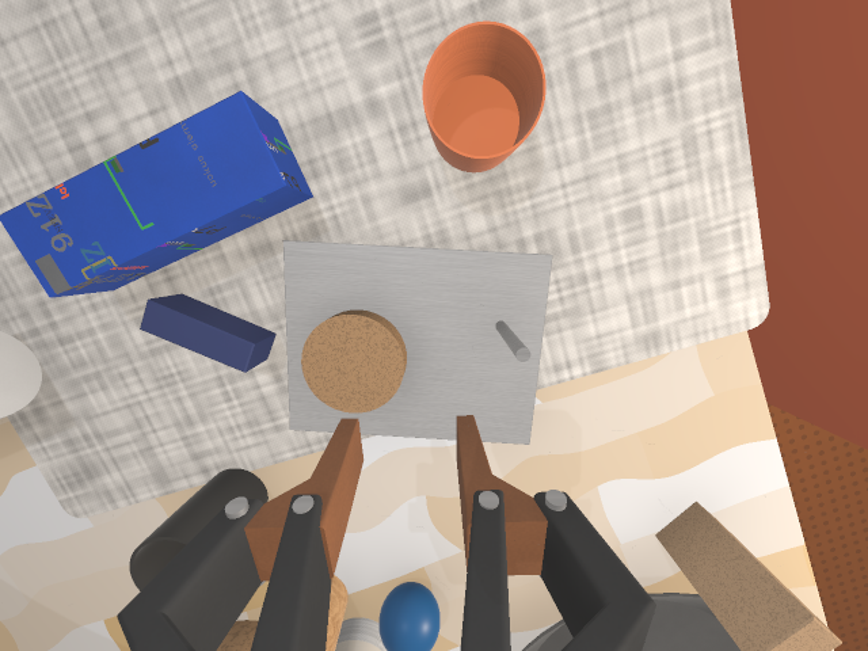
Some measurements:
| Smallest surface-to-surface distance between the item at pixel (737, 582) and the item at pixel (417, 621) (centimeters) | 14.9 cm |
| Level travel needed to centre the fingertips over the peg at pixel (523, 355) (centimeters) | 4.8 cm |
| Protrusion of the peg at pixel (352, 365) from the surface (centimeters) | 1.4 cm |
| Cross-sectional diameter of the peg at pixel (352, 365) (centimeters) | 5.3 cm |
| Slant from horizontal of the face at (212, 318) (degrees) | 89° |
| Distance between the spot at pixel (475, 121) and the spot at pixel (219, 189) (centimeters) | 12.8 cm |
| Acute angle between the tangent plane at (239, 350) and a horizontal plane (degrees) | 0° |
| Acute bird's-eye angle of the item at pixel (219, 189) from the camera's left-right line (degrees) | 23° |
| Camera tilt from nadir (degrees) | 12° |
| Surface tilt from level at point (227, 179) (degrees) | 0° |
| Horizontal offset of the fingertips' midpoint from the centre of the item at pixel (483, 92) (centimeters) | 12.8 cm |
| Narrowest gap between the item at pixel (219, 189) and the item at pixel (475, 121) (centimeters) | 6.9 cm |
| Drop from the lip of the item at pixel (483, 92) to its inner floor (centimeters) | 3.6 cm |
